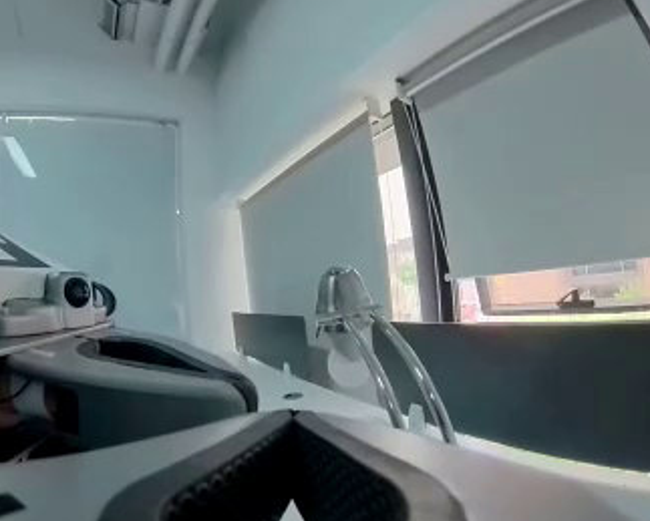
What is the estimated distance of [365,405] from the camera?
2.787 feet

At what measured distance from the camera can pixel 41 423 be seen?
0.085 meters

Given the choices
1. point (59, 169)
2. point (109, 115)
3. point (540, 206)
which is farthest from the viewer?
point (109, 115)

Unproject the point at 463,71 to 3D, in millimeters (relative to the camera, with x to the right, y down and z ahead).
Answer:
(418, -561, 789)

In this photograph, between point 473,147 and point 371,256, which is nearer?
point 473,147

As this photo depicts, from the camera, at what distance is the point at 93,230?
154.5 cm

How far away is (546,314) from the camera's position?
92.3 cm

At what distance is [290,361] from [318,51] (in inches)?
48.09

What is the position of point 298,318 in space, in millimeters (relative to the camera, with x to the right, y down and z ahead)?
(-98, 221, 1131)

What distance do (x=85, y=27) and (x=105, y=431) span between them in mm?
2751

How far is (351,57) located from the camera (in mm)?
893

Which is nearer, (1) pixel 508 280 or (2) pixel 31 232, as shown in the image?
(1) pixel 508 280

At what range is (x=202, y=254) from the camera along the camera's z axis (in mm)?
1892

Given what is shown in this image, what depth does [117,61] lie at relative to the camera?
5.348 feet

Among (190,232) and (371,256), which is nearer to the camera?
(371,256)

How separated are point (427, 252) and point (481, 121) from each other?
0.418 m

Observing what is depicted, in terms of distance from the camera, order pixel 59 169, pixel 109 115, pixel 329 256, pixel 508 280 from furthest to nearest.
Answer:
pixel 109 115 → pixel 59 169 → pixel 329 256 → pixel 508 280

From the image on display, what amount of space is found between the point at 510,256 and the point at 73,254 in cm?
210.1

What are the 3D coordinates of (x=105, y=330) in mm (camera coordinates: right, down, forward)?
(-128, 41, 150)

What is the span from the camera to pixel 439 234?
35.83 inches

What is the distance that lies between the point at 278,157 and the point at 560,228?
1.176 m

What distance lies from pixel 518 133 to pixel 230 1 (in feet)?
6.816

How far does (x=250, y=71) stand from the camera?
5.012 ft
